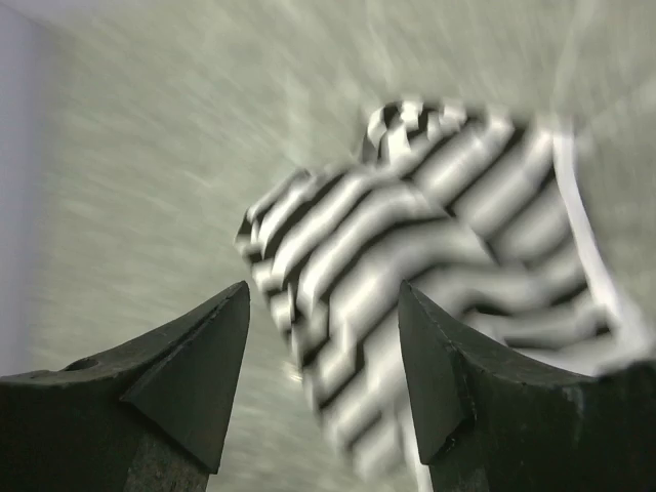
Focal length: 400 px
In camera coordinates, the spot at pixel (552, 135) has a depth of 32.8cm.
In the real scene, the spot at pixel (535, 247) and the spot at pixel (552, 135) are separated by 9.3cm, point to point.
Between the spot at pixel (361, 229) and the spot at pixel (109, 449), the one that lies farther from the camera is the spot at pixel (361, 229).
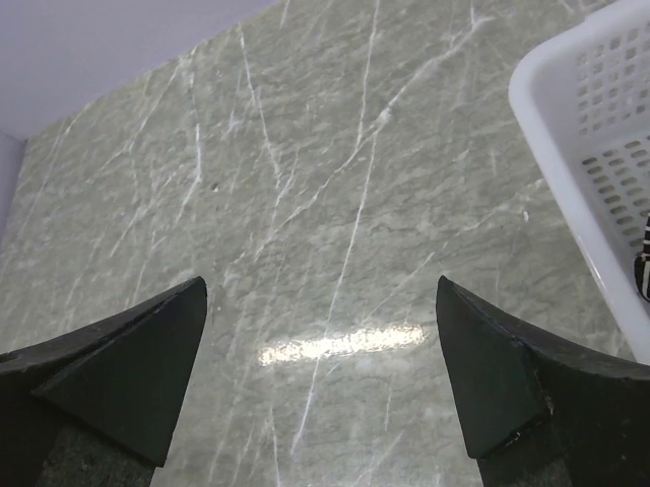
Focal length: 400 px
In camera coordinates, the spot at pixel (130, 379) has a depth of 9.6cm.
In the real scene, the spot at pixel (613, 324) and the spot at pixel (287, 25) are separated by 52.5cm, point to point.
Between the spot at pixel (585, 33) and the spot at pixel (311, 61), the one that lies farther from the camera is the spot at pixel (311, 61).
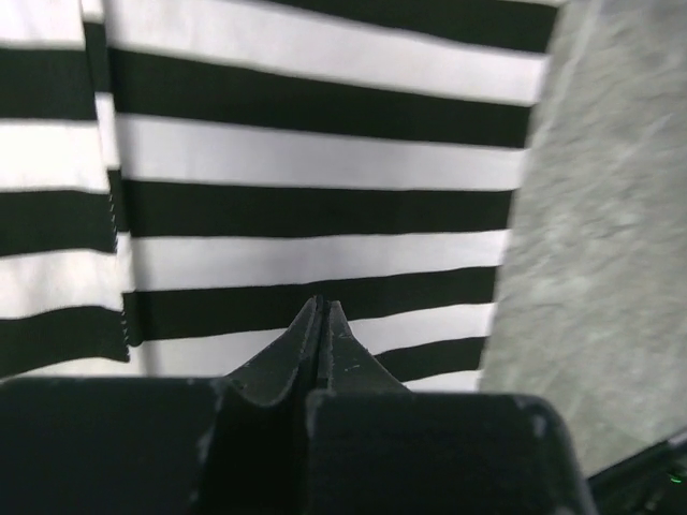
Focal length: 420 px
In camera coordinates, the spot at pixel (161, 52) has a depth of 12.7cm.
In the real scene, the spot at pixel (196, 48) and the spot at pixel (453, 136) are separated by 10.6cm, point to point.
Between the spot at pixel (57, 251) and the spot at pixel (395, 86), the one that lies farther from the camera is the spot at pixel (395, 86).
